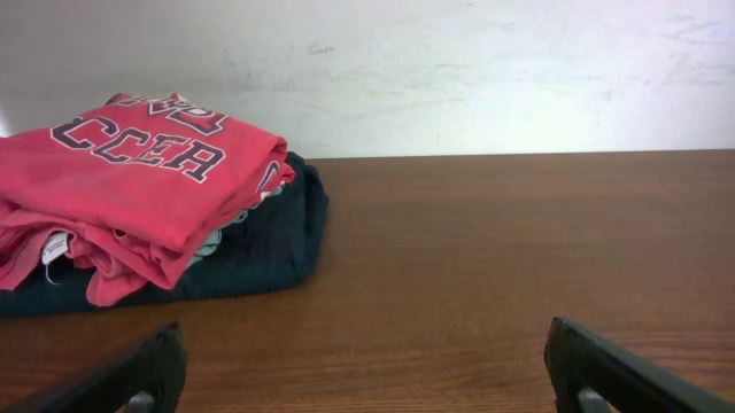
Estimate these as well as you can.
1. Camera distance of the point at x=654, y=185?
~52.8 centimeters
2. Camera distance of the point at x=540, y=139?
~62.0 centimeters
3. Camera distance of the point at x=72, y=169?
~28.2 centimeters
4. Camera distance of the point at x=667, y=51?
~55.1 centimeters
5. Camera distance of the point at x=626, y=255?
~39.3 centimeters
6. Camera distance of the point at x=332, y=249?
~41.0 centimeters
